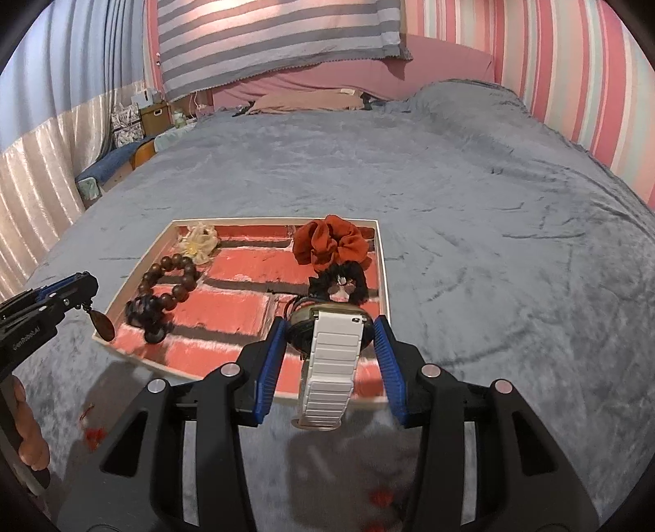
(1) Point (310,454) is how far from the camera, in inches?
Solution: 6.3 in
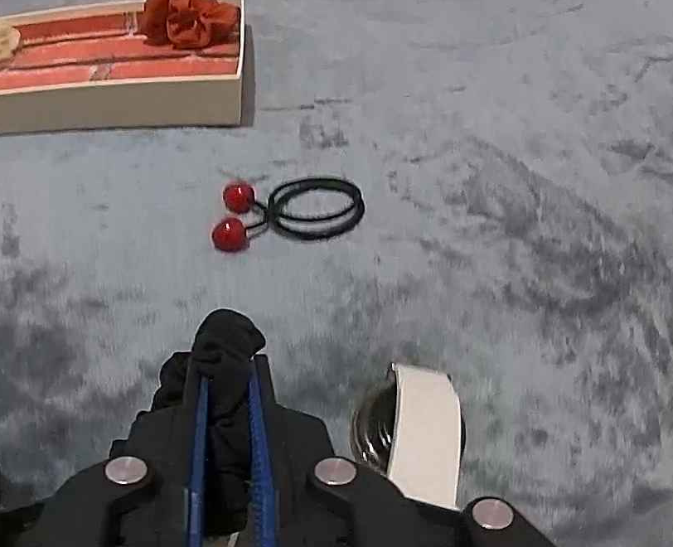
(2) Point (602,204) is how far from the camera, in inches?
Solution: 11.3 in
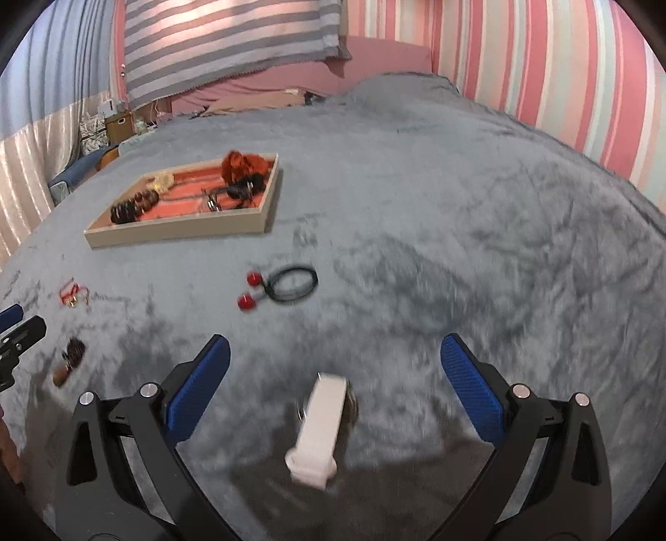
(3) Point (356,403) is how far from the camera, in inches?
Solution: 6.7 in
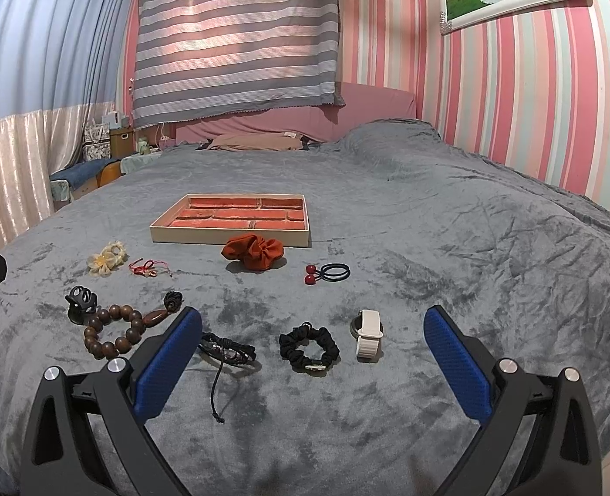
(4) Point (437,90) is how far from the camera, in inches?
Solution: 62.5 in
